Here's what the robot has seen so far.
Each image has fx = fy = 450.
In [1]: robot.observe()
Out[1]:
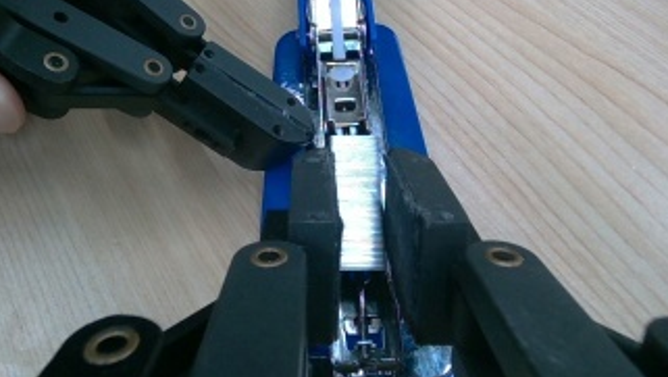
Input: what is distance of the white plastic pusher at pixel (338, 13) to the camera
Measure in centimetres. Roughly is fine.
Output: 15 centimetres
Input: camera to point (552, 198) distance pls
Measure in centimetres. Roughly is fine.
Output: 15 centimetres
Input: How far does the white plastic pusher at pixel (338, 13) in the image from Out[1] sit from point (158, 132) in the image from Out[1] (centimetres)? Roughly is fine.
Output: 8 centimetres
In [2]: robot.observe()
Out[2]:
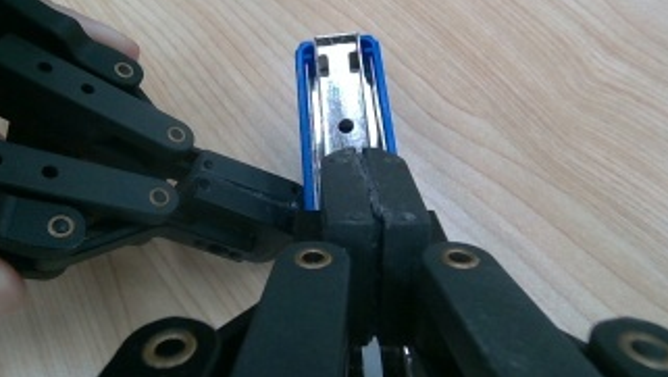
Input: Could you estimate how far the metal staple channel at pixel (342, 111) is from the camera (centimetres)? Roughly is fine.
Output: 12 centimetres
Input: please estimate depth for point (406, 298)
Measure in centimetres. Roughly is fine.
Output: 10 centimetres
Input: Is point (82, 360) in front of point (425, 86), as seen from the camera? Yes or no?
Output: yes
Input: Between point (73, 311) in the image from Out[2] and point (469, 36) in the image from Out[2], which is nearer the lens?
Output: point (73, 311) in the image from Out[2]
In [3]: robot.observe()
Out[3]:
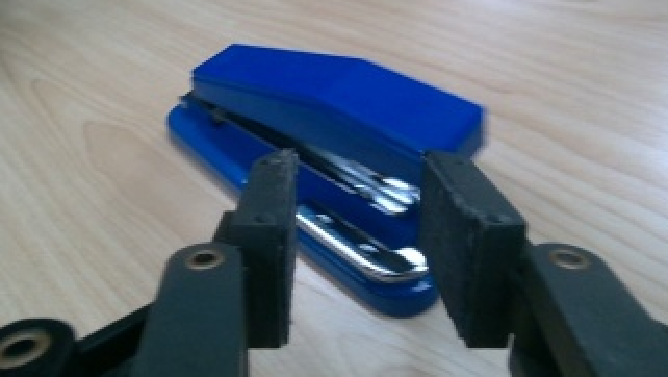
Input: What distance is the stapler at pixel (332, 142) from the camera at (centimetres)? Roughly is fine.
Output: 13 centimetres
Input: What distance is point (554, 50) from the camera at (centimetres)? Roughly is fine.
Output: 21 centimetres
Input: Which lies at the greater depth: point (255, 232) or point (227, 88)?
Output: point (227, 88)
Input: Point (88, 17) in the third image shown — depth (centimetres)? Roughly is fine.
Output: 28 centimetres
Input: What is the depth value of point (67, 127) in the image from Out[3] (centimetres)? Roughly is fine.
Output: 21 centimetres
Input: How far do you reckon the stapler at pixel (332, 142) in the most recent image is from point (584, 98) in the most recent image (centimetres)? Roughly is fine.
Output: 13 centimetres
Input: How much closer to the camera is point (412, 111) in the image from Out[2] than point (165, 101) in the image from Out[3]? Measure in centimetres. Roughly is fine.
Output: 4 centimetres
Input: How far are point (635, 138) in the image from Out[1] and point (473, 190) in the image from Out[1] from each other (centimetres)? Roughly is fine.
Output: 6 centimetres
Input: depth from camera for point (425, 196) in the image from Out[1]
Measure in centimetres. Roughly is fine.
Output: 8 centimetres
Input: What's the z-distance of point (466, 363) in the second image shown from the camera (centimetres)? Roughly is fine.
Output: 7 centimetres
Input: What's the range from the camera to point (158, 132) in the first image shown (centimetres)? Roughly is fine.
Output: 17 centimetres
